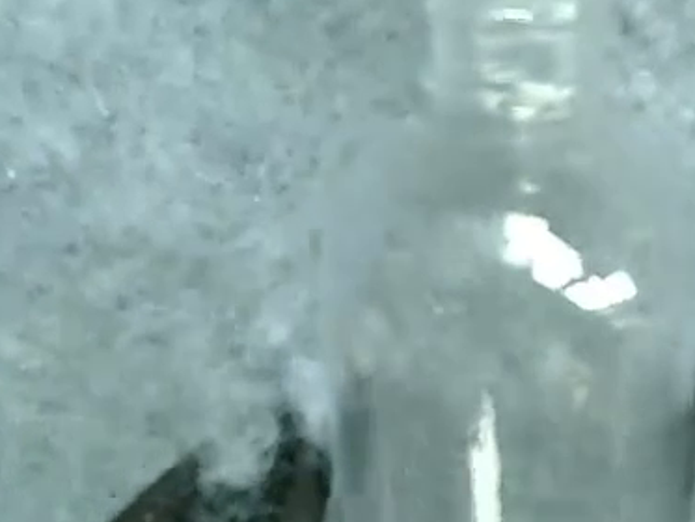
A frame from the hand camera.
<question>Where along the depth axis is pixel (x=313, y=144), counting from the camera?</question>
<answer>It's about 10.3 centimeters away.</answer>
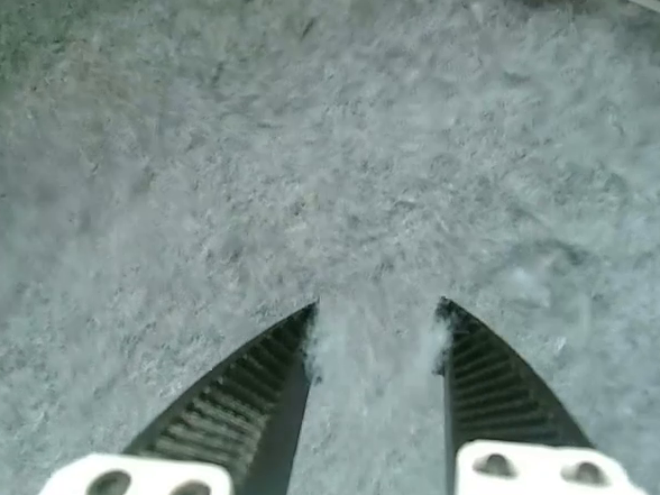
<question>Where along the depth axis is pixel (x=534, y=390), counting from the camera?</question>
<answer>It's about 9.4 centimeters away.</answer>
